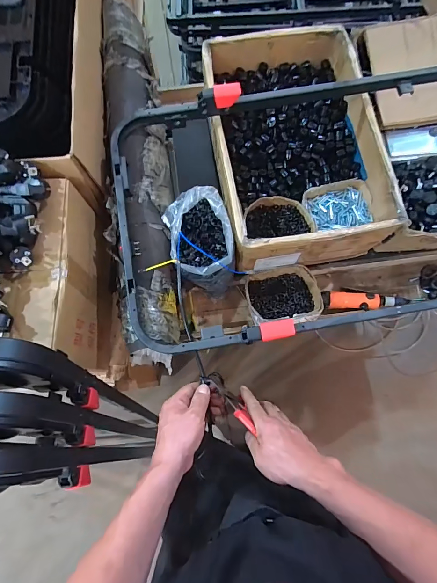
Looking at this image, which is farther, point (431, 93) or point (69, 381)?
point (431, 93)

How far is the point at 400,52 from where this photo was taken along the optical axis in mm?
822

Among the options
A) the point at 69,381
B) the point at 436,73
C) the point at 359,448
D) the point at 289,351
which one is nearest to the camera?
the point at 69,381

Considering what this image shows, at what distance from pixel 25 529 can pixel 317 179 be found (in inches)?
65.76

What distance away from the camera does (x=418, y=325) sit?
146.0cm

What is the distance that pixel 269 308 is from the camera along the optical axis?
76.4 cm

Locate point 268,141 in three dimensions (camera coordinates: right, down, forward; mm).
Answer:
(129, -385, 833)

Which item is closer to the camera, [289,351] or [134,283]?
[134,283]

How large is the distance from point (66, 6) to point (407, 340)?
166.7 centimetres

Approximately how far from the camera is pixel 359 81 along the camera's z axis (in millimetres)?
664

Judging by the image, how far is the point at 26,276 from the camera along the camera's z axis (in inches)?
22.15

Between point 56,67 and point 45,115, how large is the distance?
0.108 meters

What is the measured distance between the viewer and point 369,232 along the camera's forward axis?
660 millimetres

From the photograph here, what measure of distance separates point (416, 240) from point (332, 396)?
81.5cm

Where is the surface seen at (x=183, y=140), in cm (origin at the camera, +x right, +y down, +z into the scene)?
(-9.9, -43.0, 92.1)

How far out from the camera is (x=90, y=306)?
2.133 ft

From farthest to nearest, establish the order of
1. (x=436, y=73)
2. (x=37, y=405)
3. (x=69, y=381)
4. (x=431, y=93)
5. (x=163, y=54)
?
(x=163, y=54)
(x=431, y=93)
(x=436, y=73)
(x=69, y=381)
(x=37, y=405)

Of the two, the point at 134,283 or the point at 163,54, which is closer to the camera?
the point at 134,283

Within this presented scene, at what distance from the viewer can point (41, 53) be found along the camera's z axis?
0.587 m

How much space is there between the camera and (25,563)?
49.88 inches

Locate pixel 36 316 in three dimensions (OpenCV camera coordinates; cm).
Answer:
(-29.8, 4.1, 53.0)

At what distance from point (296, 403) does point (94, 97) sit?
4.122ft

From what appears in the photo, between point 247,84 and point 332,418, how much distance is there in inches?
47.24
